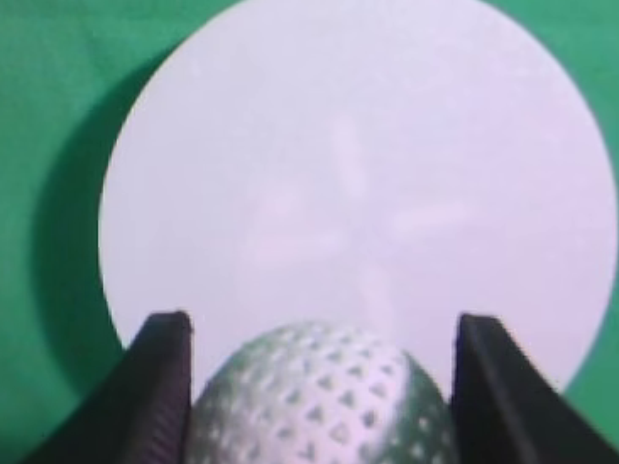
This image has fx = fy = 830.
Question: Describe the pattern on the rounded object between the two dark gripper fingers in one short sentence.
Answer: It is covered in small darker spots on a pale surface.

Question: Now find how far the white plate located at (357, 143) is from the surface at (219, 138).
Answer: 0.032 m

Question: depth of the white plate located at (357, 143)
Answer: 0.188 m

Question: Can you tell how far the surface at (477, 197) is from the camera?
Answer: 0.189 m

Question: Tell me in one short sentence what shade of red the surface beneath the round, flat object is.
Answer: The surface beneath it is green, not red.

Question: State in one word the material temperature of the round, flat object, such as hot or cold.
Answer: Unknown

